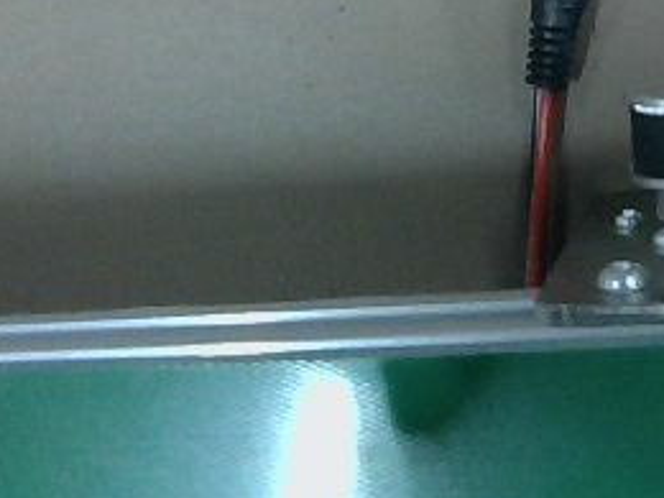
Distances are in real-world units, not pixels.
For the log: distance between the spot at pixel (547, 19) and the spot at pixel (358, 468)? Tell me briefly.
About 8.6 cm.
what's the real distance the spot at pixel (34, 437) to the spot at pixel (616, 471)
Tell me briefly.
Close to 8.8 cm.
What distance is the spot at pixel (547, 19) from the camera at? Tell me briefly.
Around 20.6 cm.
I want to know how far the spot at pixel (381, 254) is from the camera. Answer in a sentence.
That's 23.7 cm.
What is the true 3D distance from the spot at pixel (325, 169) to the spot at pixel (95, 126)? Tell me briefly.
~4.9 cm
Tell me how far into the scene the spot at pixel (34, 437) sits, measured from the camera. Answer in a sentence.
That's 19.1 cm.
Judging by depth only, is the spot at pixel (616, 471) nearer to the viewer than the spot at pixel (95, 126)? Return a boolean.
true
